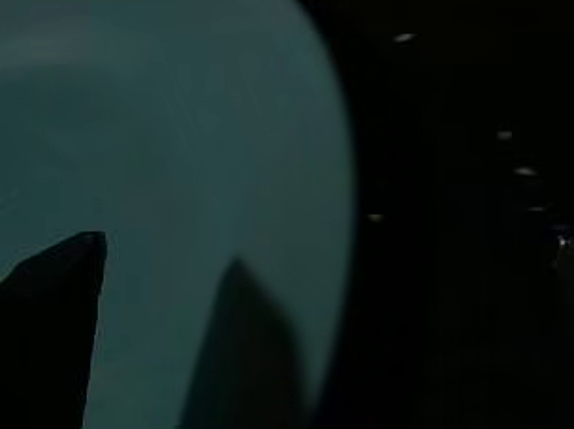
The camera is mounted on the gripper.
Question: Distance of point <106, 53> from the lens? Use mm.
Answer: 188mm

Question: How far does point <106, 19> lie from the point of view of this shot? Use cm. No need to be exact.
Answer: 19cm

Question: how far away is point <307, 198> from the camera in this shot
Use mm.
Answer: 130mm

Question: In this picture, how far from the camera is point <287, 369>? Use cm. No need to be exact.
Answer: 11cm

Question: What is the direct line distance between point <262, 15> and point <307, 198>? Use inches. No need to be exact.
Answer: 2in

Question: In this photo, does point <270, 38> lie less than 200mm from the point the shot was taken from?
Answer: yes

